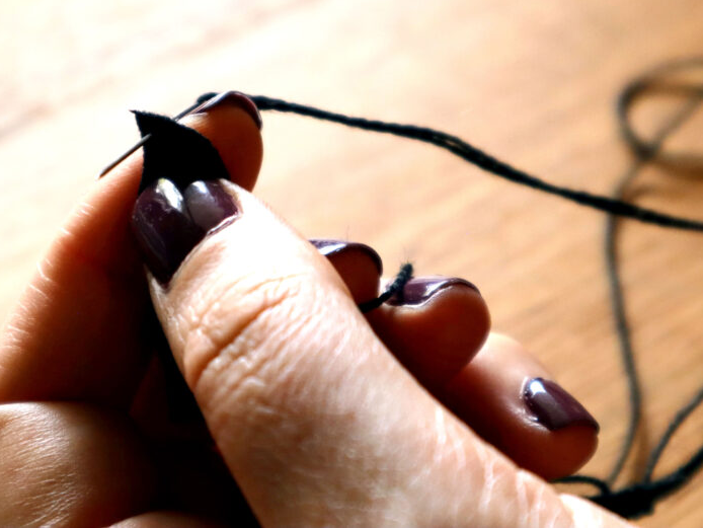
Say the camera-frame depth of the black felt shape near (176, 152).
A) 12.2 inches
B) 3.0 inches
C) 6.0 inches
C)
